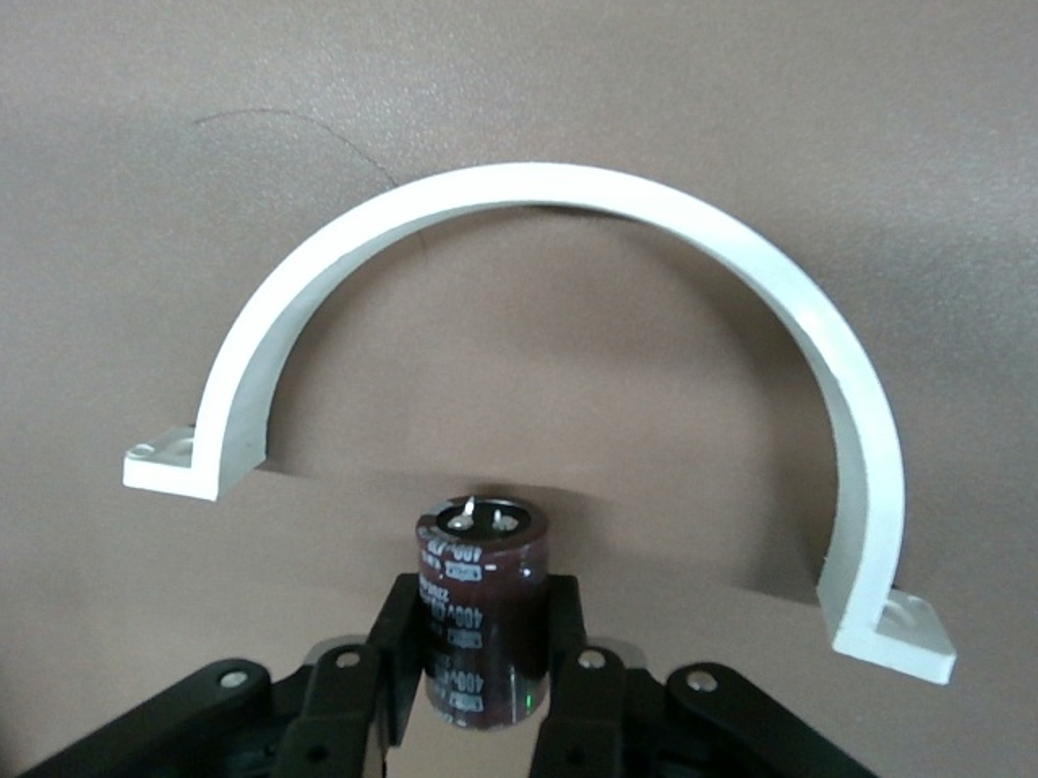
Query: After a quarter turn counterclockwise, is the capacitor at (480,543) above or below the white curved bracket at (881,624)?
Result: below
Query: To grab the capacitor at (480,543) from the side while staying clear of the white curved bracket at (881,624), approach from its right or left side, camera's view?
Result: left
